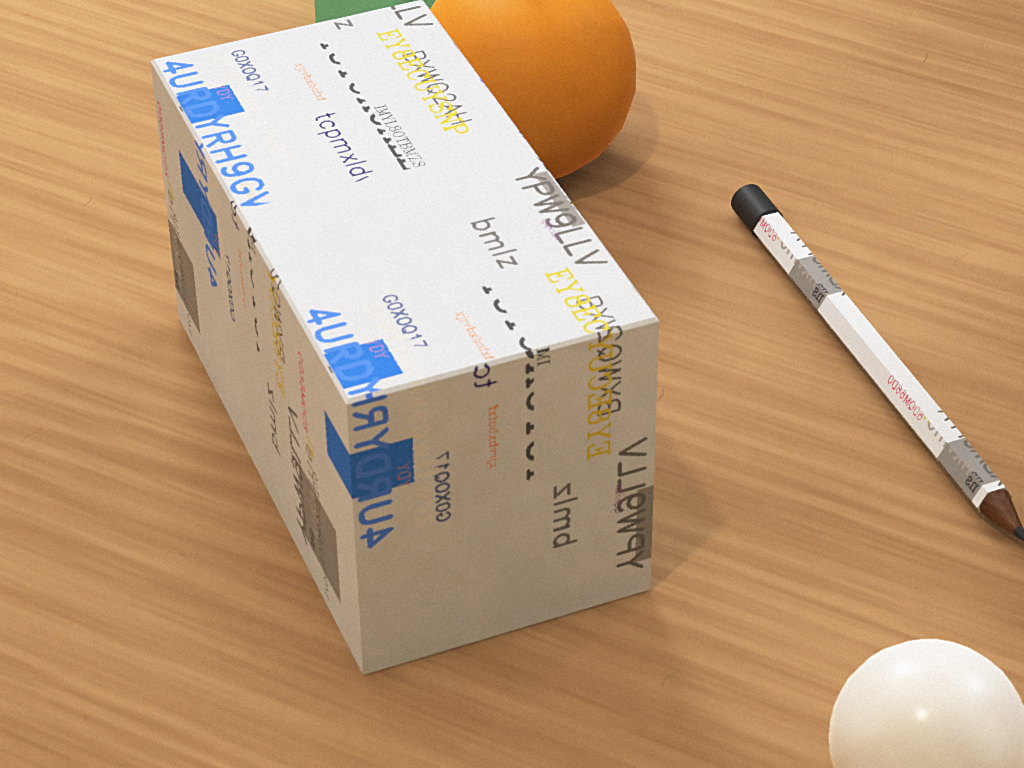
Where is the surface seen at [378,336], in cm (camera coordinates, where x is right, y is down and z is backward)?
(-2.7, -1.0, -55.1)

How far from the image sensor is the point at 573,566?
59.0cm

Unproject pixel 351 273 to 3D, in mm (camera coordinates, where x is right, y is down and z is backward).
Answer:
(-34, -23, -568)

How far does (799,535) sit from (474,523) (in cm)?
8.8

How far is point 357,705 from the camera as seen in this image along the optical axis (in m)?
0.58

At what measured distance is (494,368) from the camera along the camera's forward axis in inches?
21.49

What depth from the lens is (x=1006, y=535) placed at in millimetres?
618

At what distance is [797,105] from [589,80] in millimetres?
85

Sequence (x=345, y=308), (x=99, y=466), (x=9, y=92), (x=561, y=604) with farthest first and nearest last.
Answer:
(x=9, y=92), (x=99, y=466), (x=561, y=604), (x=345, y=308)

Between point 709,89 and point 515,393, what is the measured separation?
0.759 ft

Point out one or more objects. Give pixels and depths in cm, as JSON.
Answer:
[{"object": "pencil", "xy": [878, 359], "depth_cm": 65.4}]

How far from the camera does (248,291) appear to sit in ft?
1.95

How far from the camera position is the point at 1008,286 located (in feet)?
2.26

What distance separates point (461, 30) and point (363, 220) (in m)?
0.13

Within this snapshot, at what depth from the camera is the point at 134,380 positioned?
0.66 m

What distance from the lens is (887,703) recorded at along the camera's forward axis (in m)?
0.53

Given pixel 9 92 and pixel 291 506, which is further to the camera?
pixel 9 92

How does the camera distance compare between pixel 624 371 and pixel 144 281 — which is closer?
pixel 624 371
